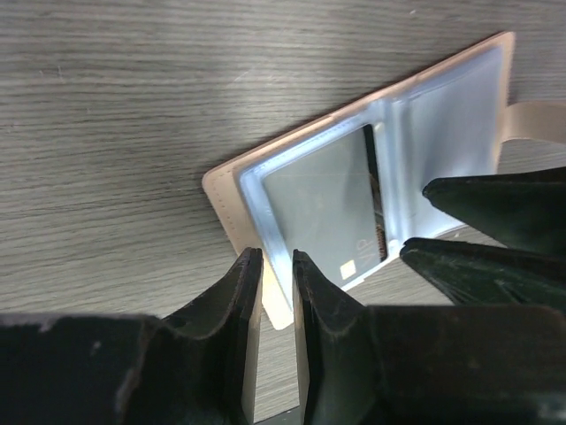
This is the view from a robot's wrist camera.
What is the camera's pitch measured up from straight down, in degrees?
39

